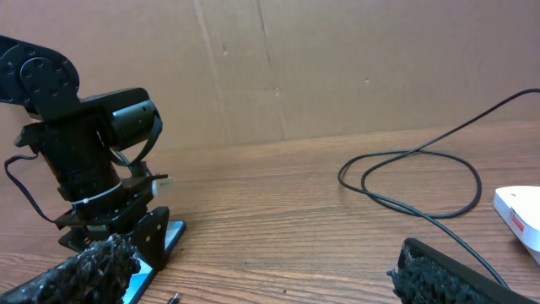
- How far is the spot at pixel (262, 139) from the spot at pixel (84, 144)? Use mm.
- approximately 428mm
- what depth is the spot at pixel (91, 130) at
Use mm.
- approximately 292mm
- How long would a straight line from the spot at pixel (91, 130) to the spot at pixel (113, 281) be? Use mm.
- approximately 260mm
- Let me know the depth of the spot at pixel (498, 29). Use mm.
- approximately 458mm
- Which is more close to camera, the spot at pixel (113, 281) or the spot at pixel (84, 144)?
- the spot at pixel (113, 281)
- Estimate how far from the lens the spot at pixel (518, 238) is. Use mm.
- approximately 283mm
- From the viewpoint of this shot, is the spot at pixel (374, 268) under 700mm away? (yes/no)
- yes
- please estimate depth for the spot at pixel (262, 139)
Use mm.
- approximately 673mm
